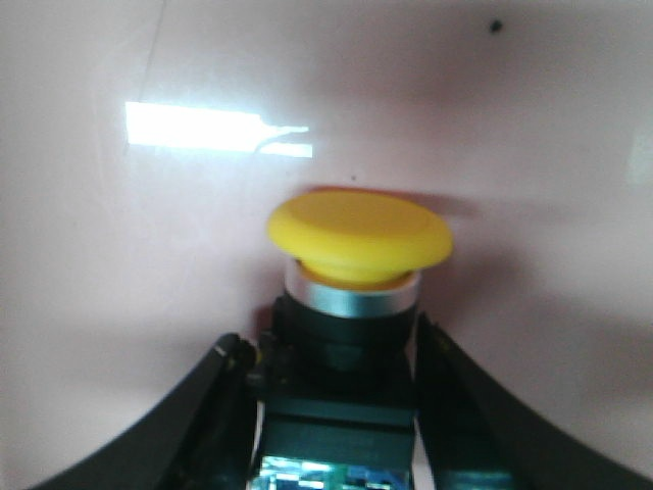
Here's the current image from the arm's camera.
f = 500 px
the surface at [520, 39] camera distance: 0.112 m
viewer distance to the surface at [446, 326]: 0.130 m
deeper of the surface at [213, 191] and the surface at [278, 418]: the surface at [213, 191]
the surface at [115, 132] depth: 0.120 m
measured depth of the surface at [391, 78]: 0.115 m
